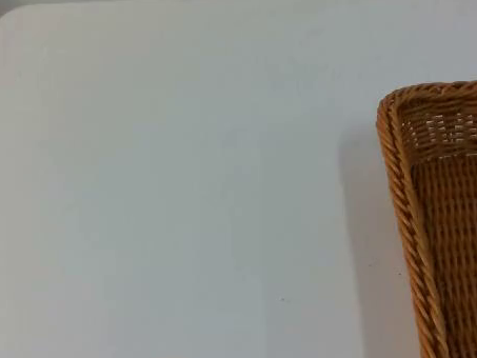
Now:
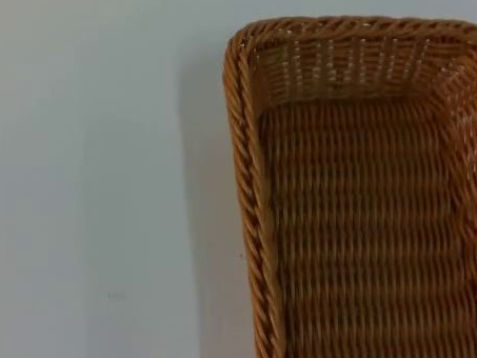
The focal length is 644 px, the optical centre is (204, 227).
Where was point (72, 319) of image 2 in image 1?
[251, 311]
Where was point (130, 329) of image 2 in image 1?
[300, 321]
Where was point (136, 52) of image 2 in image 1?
[304, 132]
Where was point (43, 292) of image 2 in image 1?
[228, 291]
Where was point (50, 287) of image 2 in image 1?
[234, 288]
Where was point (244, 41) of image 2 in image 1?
[393, 100]
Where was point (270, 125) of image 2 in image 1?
[420, 174]
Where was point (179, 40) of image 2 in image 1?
[339, 123]
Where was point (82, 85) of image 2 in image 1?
[262, 154]
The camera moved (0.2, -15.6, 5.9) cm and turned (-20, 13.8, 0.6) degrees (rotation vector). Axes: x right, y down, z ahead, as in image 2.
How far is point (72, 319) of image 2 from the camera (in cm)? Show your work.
In image 1: (251, 311)
Lens distortion: small
Corrected for the turn = (251, 311) rotated by (20, -13.8, -0.6) degrees = (92, 82)
Parallax in y = 82 - 319 = -237 px
Pixels from centre = 82 - 227 = -145 px
Depth = (focal length * move down - pixels from centre * move ahead) / parallax = (644 * (-15.6) - (-145) * 5.9) / (-237) = (-10046.4 - (-855.5)) / (-237) = -9190.9 / (-237) = 38.8 cm
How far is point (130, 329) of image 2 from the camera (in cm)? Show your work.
In image 1: (300, 321)
Lens distortion: small
Corrected for the turn = (300, 321) rotated by (20, -13.8, -0.6) degrees = (142, 92)
Parallax in y = 92 - 329 = -237 px
Pixels from centre = 92 - 227 = -135 px
Depth = (focal length * move down - pixels from centre * move ahead) / parallax = (644 * (-15.6) - (-135) * 5.9) / (-237) = (-10046.4 - (-796.5)) / (-237) = -9249.9 / (-237) = 39.0 cm
